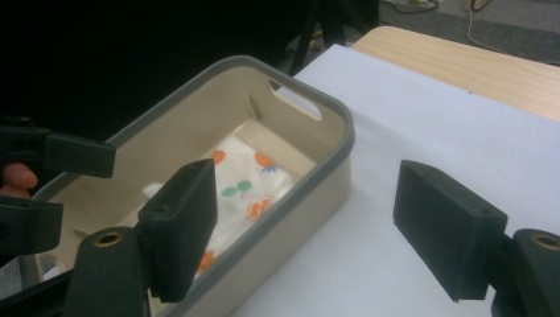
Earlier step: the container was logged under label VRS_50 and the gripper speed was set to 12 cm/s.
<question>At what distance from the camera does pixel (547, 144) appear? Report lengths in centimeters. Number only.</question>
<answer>25.1</answer>
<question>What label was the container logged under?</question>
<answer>The container was logged under label VRS_50.</answer>
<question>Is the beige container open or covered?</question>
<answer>The beige container is open at the top.</answer>
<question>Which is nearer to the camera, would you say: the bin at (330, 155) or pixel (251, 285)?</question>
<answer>bin at (330, 155)</answer>
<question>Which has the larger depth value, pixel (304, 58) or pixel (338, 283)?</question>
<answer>pixel (304, 58)</answer>
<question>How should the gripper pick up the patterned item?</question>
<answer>Pinch a raised fold of it gently and lift it straight up clear of the sides.</answer>
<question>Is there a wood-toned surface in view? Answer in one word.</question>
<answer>Yes</answer>
